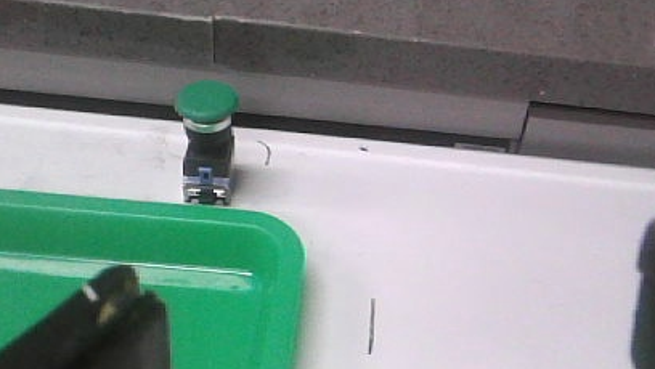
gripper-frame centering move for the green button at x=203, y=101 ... 113 mm to the left, then 99 mm down
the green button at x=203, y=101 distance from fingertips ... 384 mm
